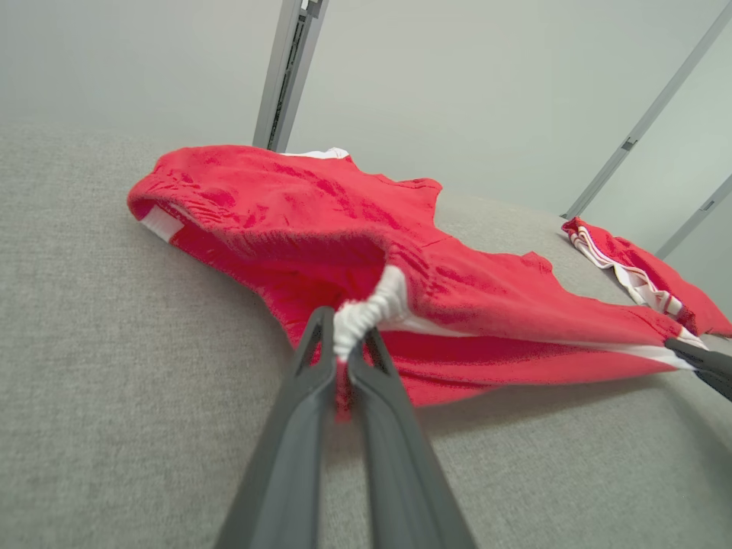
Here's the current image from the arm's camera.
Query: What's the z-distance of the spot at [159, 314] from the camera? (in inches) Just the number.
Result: 6.4
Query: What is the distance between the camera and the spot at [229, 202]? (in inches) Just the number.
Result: 7.0
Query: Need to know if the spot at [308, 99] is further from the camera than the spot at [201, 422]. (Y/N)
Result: Y
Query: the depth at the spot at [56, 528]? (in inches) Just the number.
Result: 3.9
